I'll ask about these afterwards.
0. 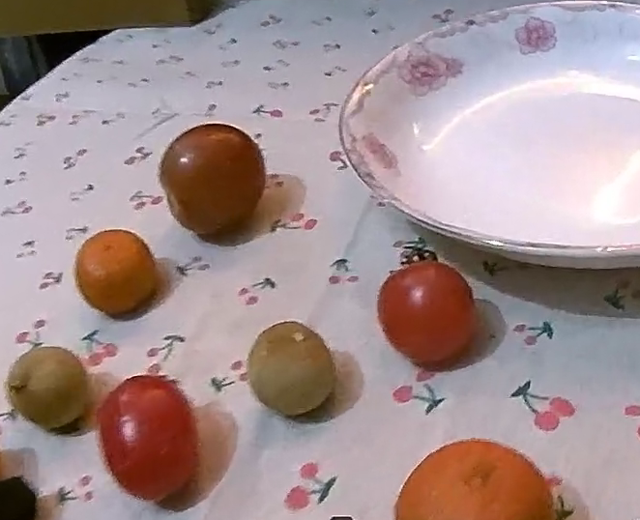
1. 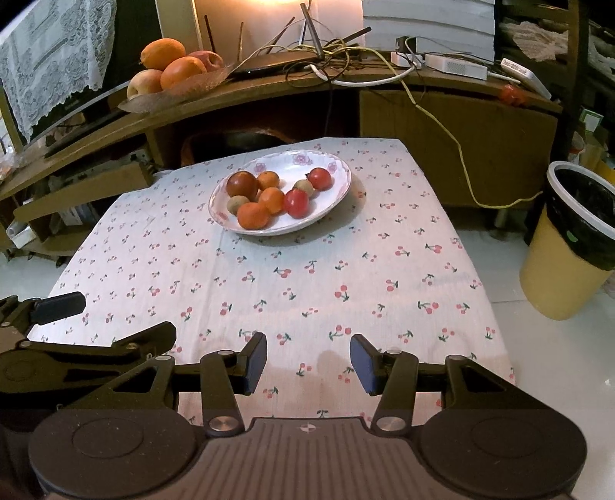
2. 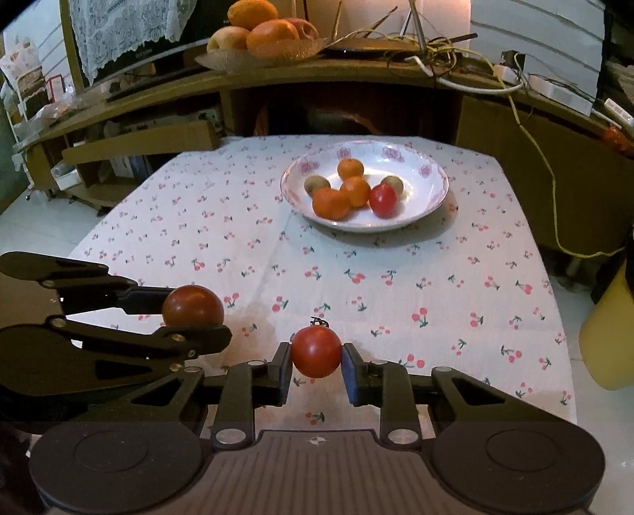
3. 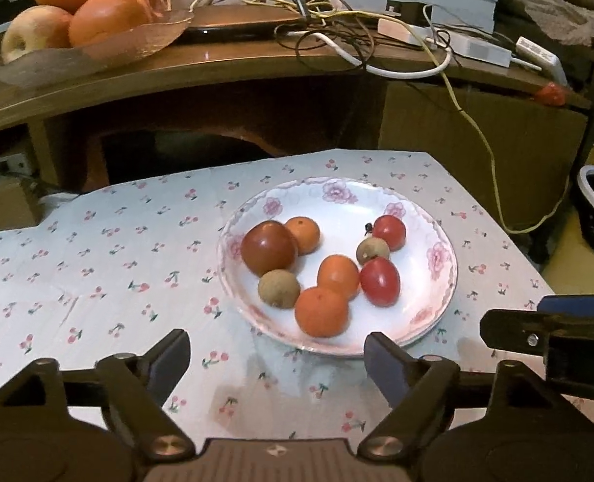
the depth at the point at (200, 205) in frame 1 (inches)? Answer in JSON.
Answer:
{"answer_in": 15.4}
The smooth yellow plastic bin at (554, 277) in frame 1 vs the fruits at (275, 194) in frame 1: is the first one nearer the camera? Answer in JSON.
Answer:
{"answer": false}
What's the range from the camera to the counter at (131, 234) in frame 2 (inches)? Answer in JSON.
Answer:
{"answer_in": 12.6}
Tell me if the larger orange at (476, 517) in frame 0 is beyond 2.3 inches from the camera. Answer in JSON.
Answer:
{"answer": true}
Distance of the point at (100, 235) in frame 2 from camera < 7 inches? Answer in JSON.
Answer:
{"answer": false}
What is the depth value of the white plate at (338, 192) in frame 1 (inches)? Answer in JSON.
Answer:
{"answer_in": 12.7}
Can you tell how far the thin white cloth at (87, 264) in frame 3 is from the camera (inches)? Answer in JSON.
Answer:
{"answer_in": 11.0}
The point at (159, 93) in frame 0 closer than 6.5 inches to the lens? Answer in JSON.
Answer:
{"answer": false}
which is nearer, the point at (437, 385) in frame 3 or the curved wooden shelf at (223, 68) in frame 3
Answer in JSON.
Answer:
{"answer": "point at (437, 385) in frame 3"}
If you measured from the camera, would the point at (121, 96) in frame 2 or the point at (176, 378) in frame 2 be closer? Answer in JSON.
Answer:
{"answer": "point at (176, 378) in frame 2"}
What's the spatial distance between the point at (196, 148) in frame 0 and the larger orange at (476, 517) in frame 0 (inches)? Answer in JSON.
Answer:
{"answer_in": 6.8}
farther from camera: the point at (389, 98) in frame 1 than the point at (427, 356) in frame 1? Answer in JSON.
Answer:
{"answer": true}
